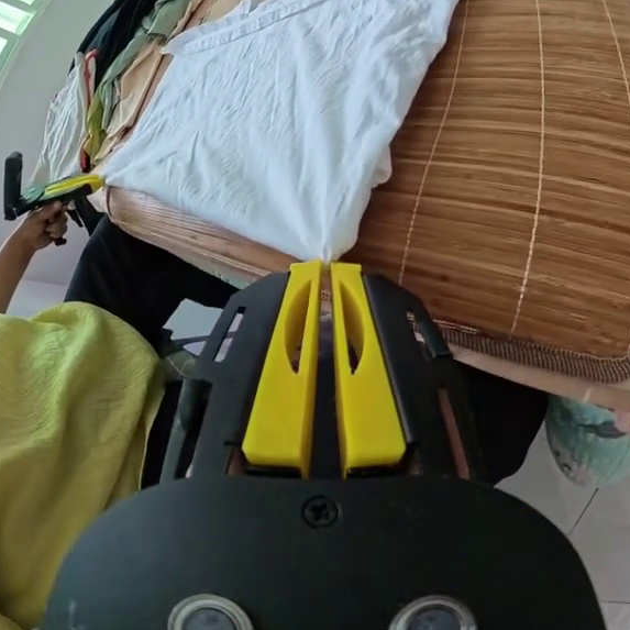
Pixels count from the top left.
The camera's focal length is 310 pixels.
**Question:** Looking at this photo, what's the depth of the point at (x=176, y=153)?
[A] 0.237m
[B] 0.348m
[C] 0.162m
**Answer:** [B] 0.348m

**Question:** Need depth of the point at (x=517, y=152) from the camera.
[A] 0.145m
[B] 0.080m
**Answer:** [A] 0.145m

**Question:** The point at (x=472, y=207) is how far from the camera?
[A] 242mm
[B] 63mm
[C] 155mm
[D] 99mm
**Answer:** [C] 155mm

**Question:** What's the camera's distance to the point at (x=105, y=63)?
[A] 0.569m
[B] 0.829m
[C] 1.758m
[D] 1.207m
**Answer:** [A] 0.569m

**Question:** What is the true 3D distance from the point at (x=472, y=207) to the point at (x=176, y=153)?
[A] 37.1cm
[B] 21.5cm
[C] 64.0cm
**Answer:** [A] 37.1cm

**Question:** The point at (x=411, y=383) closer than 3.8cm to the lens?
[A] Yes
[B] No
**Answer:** [B] No

